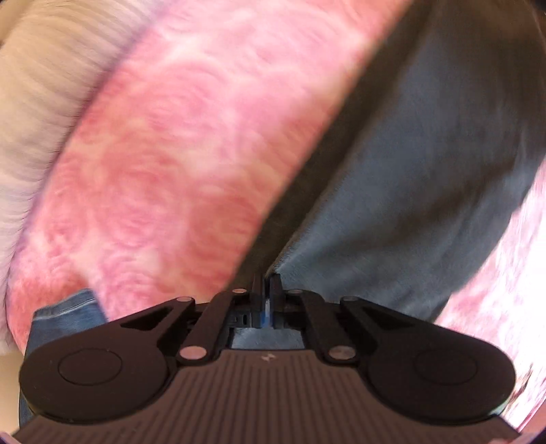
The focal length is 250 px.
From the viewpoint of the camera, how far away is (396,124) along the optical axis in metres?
0.18

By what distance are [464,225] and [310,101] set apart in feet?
0.56

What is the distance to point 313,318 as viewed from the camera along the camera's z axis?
0.08 metres

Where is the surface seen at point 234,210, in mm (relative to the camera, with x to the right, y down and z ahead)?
(-32, -14, 216)

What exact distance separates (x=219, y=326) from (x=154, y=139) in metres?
0.23

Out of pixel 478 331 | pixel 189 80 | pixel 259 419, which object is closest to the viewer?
pixel 259 419

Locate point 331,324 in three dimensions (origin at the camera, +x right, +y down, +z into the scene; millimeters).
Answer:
(19, 32, 78)

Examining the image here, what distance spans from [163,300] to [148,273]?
0.102 ft

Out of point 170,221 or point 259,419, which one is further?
point 170,221

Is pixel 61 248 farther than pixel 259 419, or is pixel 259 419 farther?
pixel 61 248

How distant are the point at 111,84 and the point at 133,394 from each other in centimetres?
36.2

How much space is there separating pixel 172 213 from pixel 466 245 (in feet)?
0.87

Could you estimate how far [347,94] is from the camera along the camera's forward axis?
0.20 m

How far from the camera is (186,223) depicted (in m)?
0.22

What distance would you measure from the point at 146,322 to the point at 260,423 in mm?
60

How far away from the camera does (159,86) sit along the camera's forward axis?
9.36 inches

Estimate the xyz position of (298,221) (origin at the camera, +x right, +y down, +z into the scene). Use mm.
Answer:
(20, -4, 201)

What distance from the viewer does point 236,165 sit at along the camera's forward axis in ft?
0.71

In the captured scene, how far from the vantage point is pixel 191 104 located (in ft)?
0.75

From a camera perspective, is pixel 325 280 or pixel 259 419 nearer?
pixel 259 419

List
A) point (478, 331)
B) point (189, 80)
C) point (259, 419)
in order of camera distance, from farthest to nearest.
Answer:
point (189, 80) → point (478, 331) → point (259, 419)

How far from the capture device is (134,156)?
0.785 feet

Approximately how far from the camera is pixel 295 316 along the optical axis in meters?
0.10
